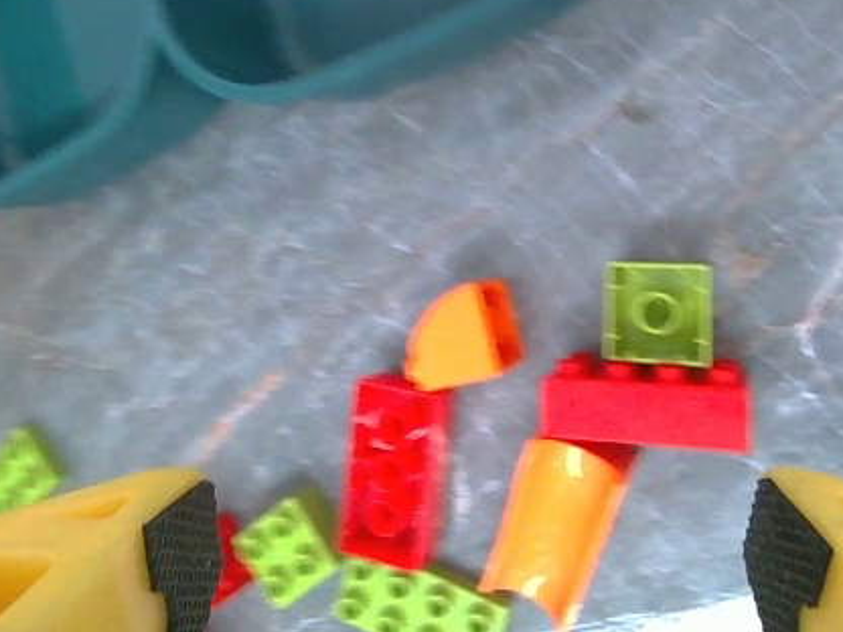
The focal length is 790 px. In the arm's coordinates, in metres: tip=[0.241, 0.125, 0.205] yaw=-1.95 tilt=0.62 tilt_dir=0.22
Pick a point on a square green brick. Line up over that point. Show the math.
Square green brick: pixel (657, 302)
Going straight down, the gripper lands at: (681, 342)
Gap right in the picture ≈ -0.008 m
Gap up in the picture ≈ 0.013 m
Picture right, in the arm's axes = (cos(yaw), sin(yaw)) = (cos(-1.95), sin(-1.95)) = (-0.370, -0.929)
Picture up, in the arm's axes = (-sin(yaw), cos(yaw)) = (0.929, -0.370)
Move = gap right × picture right + gap up × picture up = -0.008 × (-0.370, -0.929) + 0.013 × (0.929, -0.370) = (0.015, 0.003) m
Goal = tip + move = (0.241, 0.125) + (0.015, 0.003) = (0.256, 0.128) m
Distance to move = √(0.015² + 0.003²) = 0.015 m
Lined up before moving (within 0.02 m)? 0.015 < 0.02, so yes
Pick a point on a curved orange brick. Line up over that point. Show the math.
Curved orange brick: pixel (566, 491)
Going straight down, the gripper lands at: (681, 342)
Gap right in the picture ≈ -0.036 m
Gap up in the picture ≈ -0.047 m
Picture right, in the arm's axes = (cos(yaw), sin(yaw)) = (cos(-1.95), sin(-1.95)) = (-0.370, -0.929)
Picture up, in the arm's axes = (-sin(yaw), cos(yaw)) = (0.929, -0.370)
Move = gap right × picture right + gap up × picture up = -0.036 × (-0.370, -0.929) + (-0.047) × (0.929, -0.370) = (-0.030, 0.051) m
Goal = tip + move = (0.241, 0.125) + (-0.030, 0.051) = (0.211, 0.176) m
Distance to move = √((-0.030)² + 0.051²) = 0.059 m
Lined up before moving (within 0.02 m)? 0.059 ≥ 0.02, so no
